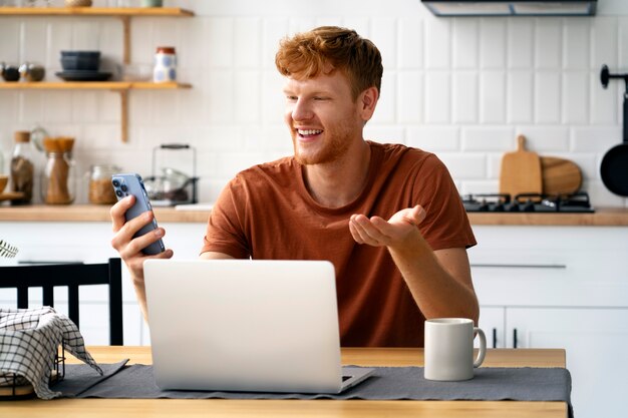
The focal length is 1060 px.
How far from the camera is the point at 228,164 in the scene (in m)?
4.40

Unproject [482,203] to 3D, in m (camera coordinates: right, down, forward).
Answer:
(0.61, -0.02, 3.85)

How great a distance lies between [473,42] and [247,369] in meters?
2.90

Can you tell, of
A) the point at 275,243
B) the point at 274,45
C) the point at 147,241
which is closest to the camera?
the point at 147,241

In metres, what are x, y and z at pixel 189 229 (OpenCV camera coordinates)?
(-0.45, 0.07, 3.83)

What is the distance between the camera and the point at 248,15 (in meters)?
4.34

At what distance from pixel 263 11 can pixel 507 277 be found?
1508 millimetres

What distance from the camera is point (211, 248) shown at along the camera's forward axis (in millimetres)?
2357

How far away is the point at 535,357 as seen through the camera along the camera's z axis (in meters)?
1.86

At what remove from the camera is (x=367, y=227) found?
1736mm

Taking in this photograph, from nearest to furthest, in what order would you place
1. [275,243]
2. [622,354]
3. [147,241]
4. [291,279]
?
[291,279], [147,241], [275,243], [622,354]

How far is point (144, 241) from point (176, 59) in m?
2.54

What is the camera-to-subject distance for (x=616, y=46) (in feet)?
13.6

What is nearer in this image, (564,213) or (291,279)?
(291,279)

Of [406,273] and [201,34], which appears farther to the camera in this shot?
[201,34]

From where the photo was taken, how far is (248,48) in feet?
14.3

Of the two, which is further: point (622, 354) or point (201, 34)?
point (201, 34)

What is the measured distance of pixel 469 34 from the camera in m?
4.23

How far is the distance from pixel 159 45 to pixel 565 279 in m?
1.93

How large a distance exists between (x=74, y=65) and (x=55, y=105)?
27 centimetres

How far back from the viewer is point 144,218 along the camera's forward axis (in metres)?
1.91

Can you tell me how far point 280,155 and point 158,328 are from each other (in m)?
2.78

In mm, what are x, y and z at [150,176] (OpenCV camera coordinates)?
(-678, -134, 4422)
